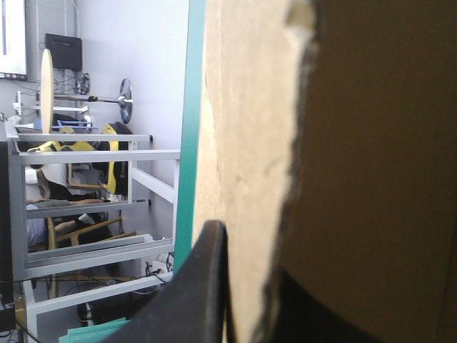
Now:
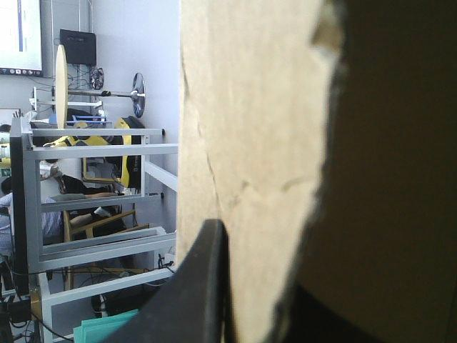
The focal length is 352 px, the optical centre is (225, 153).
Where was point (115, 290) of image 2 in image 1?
[102, 298]
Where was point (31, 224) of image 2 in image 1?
[16, 231]
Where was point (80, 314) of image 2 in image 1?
[66, 322]
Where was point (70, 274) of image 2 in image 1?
[55, 283]
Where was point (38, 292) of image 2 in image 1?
[23, 301]
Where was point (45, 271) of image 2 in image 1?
[30, 279]
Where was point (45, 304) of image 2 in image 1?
[30, 313]
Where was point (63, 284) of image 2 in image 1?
[47, 292]
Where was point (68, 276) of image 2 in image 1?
[53, 285]
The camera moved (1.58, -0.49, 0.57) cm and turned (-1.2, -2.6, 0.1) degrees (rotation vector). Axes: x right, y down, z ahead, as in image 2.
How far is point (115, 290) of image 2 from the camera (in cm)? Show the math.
Same point in image 1: (102, 298)
Lens distortion: small
With the camera's turn undone = (102, 298) rotated by (1.2, 2.6, -0.1) degrees = (121, 288)
Parallax in x = 121 - 115 = 6 px, too small to triangulate
Depth by eye ~ 105.0 cm
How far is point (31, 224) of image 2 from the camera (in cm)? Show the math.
Same point in image 1: (16, 231)
Lens distortion: small
With the camera's turn undone = (16, 231) rotated by (1.2, 2.6, -0.1) degrees = (38, 222)
Parallax in x = 38 - 31 = 7 px, too small to triangulate
Depth by eye ~ 87.5 cm
